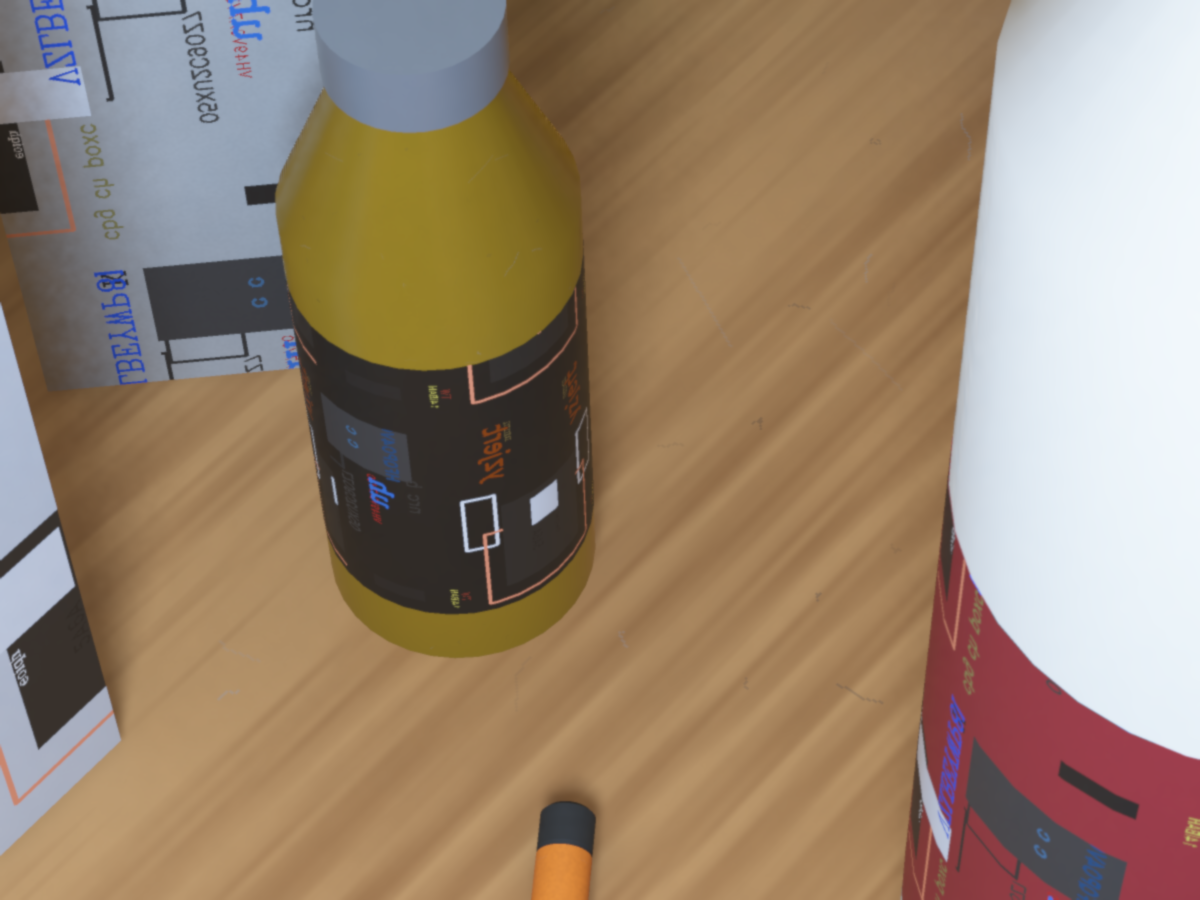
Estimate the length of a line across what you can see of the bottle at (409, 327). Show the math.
Actual size ~ 5.0 cm
Opposite edges: (294, 333), (586, 319)
Size in pixels = sqrt((586 - 294)**2 + (333 - 319)**2) = 292 px
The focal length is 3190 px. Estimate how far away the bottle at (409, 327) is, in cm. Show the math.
Depth = focal length * actual size / size in pixels = 3190 * 5.0 / 292 = 54.6 cm
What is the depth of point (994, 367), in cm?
38.5
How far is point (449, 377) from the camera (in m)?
0.53
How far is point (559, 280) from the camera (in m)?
0.53
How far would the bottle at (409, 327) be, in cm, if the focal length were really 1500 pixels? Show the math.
Depth = focal length * actual size / size in pixels = 1500 * 5.0 / 292 = 25.7 cm
